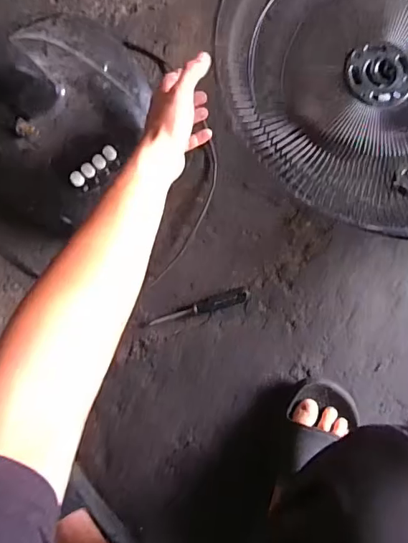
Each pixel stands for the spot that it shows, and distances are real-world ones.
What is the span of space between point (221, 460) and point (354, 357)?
238mm

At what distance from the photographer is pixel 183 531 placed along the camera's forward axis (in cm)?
64.5

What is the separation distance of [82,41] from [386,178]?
44.2 cm

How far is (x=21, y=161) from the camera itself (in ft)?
1.93

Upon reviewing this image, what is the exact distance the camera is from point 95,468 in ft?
2.13

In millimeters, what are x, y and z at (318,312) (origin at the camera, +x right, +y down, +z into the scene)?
(166, 59, 632)

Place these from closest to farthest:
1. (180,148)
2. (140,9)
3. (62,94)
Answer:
(180,148), (62,94), (140,9)

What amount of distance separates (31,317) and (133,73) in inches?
16.37

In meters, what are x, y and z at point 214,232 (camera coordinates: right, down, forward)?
(0.017, -0.058, 0.640)

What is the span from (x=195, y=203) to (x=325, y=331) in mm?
263

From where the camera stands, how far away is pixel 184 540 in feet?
2.11

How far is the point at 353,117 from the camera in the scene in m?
0.55

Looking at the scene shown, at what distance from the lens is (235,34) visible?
52.6 centimetres

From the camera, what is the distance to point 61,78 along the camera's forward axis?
1.895ft

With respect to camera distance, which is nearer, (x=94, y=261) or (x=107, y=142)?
(x=94, y=261)

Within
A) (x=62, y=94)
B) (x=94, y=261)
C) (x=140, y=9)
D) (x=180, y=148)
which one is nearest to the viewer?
(x=94, y=261)

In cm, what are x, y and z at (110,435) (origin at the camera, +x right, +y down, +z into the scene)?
(-12.7, 22.7, 65.3)

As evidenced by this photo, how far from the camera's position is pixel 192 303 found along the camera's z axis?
652 mm

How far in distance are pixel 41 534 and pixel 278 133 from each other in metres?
0.46

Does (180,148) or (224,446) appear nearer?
(180,148)

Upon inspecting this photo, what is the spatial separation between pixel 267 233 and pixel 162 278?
16.3 cm

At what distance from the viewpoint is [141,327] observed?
2.127ft

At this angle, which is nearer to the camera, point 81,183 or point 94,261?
point 94,261
